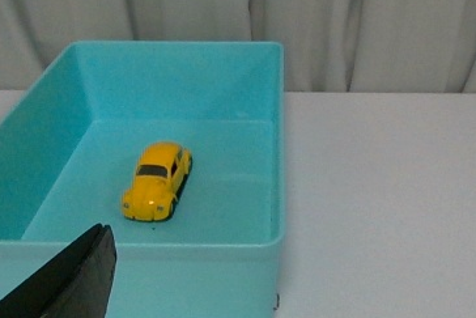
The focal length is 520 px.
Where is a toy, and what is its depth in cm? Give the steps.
Location: (164, 164)
Endpoints: (141, 221), (172, 143)
Size in pixels = sqrt((172 - 141)^2 + (221 - 143)^2) = 84 px
Real size: about 7.8 cm
Depth = focal length * real size / size in pixels = 520 * 7.8 / 84 = 48.3 cm
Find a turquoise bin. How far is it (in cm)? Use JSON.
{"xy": [49, 176], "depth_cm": 50.7}
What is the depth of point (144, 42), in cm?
57.9
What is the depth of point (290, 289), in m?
0.415
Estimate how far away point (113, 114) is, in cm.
62.8
